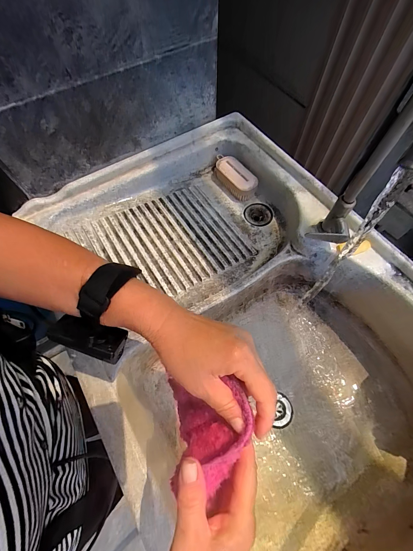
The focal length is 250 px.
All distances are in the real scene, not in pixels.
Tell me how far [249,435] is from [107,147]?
0.560m

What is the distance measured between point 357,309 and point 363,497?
1.125 feet

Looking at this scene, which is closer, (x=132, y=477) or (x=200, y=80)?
(x=132, y=477)

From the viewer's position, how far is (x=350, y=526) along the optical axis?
42.9 centimetres

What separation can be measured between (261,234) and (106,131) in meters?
0.387

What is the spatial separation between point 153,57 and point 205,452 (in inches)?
23.14

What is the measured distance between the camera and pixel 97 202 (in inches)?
21.59

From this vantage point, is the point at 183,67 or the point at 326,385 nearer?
the point at 183,67

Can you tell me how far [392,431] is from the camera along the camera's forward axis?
1.614 ft

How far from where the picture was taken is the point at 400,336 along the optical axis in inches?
19.23

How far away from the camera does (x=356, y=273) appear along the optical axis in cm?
47.9

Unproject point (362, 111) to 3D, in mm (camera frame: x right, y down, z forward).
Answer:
(217, -228, 347)

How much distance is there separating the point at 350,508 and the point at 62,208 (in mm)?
795

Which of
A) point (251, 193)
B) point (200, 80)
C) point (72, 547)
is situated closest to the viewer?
point (72, 547)

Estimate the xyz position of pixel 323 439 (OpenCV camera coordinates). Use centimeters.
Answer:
(23.7, 33.0, 50.2)

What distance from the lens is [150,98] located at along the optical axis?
491 millimetres

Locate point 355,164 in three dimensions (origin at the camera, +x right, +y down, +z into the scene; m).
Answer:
(0.245, -0.183, 0.410)

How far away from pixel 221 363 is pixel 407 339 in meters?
0.471

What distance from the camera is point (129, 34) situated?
0.394 metres

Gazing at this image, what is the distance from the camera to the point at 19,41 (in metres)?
0.340

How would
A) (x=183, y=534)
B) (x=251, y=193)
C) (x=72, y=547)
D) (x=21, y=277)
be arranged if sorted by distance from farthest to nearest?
(x=251, y=193) > (x=72, y=547) > (x=21, y=277) > (x=183, y=534)

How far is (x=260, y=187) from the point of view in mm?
616

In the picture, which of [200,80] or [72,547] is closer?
[72,547]
